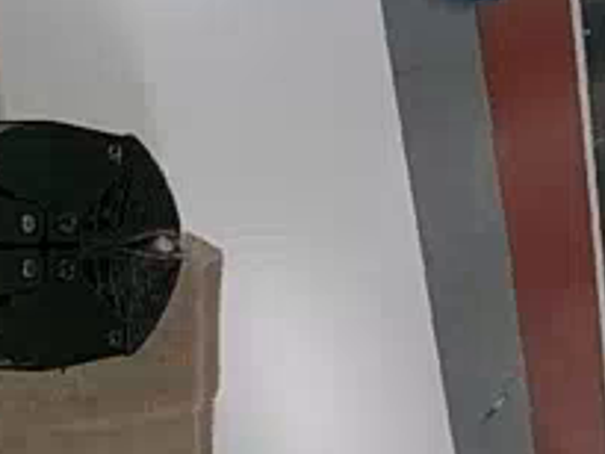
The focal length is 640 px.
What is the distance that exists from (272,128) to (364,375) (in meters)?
0.21

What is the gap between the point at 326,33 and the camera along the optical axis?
1.613 ft

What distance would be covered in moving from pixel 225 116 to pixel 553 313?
2493mm

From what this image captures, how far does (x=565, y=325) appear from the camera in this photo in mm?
2703

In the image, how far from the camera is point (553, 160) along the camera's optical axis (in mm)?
2586

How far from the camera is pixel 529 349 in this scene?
2452 mm

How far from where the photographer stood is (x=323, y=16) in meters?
0.49

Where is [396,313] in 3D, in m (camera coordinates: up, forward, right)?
(-0.076, 0.548, 0.083)

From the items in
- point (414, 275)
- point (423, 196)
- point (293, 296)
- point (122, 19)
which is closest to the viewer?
point (122, 19)

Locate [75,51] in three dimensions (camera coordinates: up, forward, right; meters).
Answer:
(0.097, 0.376, -0.124)

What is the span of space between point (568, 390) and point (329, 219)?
266.1 cm

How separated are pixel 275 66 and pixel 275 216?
10.7cm

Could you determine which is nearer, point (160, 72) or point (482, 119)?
point (160, 72)

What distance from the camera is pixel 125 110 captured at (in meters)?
0.39

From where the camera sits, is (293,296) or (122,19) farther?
(293,296)

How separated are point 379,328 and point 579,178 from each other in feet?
8.47

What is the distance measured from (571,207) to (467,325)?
38.56 inches

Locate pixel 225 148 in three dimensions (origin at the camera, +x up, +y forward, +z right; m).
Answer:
(0.051, 0.436, -0.049)

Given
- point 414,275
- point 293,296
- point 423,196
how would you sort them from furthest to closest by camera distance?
1. point 423,196
2. point 414,275
3. point 293,296

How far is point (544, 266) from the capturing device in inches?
100.11

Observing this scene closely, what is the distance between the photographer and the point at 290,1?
470 millimetres

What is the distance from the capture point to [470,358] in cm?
213.4

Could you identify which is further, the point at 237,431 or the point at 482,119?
the point at 482,119
